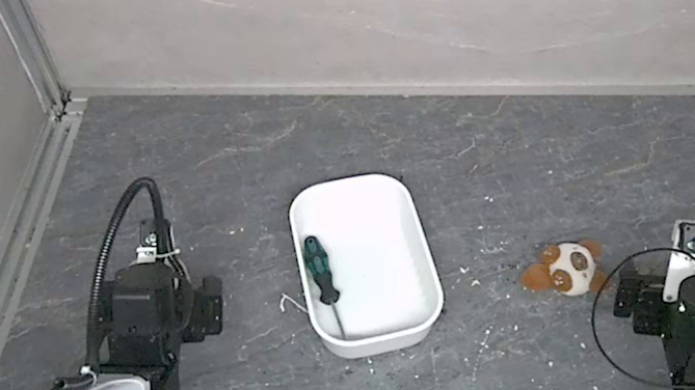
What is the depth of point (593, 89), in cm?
125.3
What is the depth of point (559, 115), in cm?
120.0
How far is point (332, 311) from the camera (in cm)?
96.6
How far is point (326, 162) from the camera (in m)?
1.14
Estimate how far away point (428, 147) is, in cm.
115.6
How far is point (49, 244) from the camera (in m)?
1.05
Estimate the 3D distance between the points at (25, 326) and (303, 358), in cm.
36.2
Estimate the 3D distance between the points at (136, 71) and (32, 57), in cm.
15.4
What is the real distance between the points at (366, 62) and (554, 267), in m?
0.45
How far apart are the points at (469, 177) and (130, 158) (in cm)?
51.3
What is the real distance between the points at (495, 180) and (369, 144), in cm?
20.0
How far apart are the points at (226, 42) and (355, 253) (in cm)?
40.5
